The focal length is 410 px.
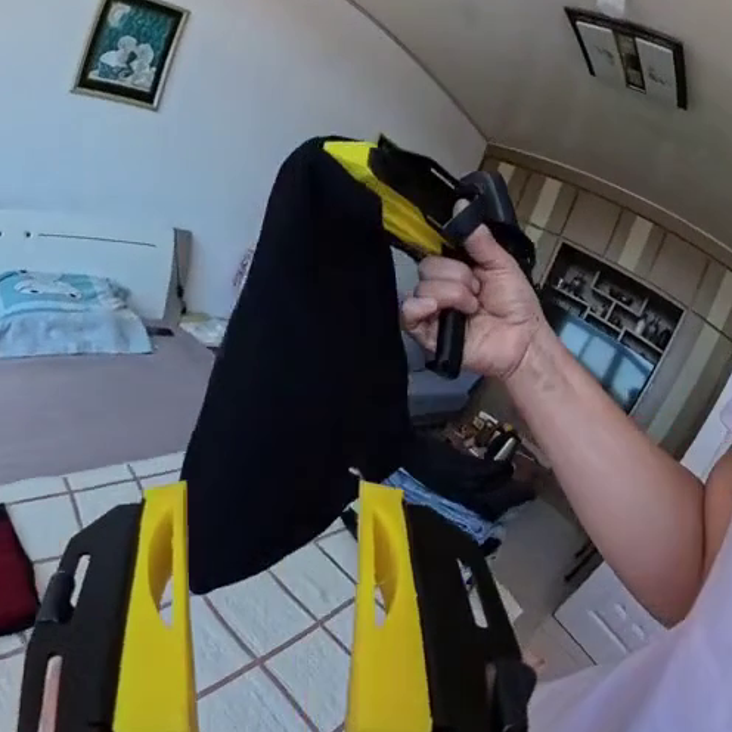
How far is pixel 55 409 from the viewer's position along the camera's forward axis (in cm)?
114.8

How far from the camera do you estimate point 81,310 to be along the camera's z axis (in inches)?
66.55

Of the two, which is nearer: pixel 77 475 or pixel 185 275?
pixel 77 475

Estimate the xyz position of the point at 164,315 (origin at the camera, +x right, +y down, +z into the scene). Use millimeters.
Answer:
(-1257, -382, 2478)

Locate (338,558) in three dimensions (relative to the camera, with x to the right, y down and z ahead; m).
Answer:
(-0.060, 0.520, 1.049)

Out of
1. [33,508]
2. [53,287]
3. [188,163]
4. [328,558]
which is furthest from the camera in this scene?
[188,163]

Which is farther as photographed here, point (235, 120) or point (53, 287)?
point (235, 120)

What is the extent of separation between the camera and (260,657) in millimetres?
654

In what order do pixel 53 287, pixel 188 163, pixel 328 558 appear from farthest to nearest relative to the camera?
1. pixel 188 163
2. pixel 53 287
3. pixel 328 558

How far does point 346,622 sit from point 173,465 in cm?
69.3

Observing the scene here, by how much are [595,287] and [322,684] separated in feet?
16.52

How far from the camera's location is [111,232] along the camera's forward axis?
2.08 metres

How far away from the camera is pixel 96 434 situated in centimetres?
111.5

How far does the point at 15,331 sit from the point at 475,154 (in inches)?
196.47

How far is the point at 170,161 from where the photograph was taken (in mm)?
2246

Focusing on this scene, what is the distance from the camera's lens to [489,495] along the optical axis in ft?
3.42

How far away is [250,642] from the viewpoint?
2.225 ft

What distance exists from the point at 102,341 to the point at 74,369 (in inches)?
11.88

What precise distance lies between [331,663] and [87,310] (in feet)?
6.13

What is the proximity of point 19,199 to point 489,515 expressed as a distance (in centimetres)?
251.9

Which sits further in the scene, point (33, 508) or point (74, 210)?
point (74, 210)

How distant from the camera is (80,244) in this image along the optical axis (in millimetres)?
1941

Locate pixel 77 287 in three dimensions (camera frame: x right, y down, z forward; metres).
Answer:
(-1.439, -0.507, 1.825)
